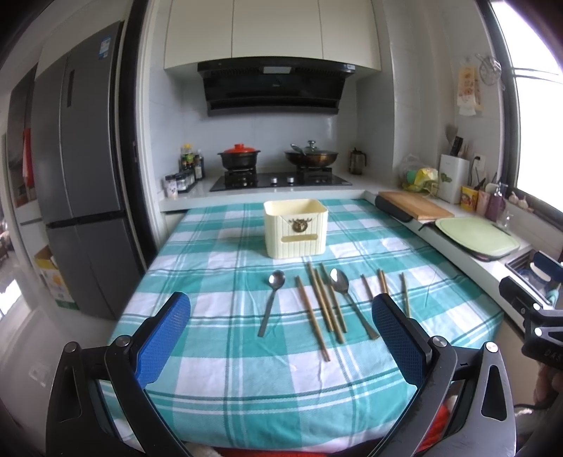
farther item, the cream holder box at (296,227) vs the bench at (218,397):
The cream holder box.
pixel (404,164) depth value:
105.8 cm.
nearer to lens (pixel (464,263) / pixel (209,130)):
Pixel (464,263).
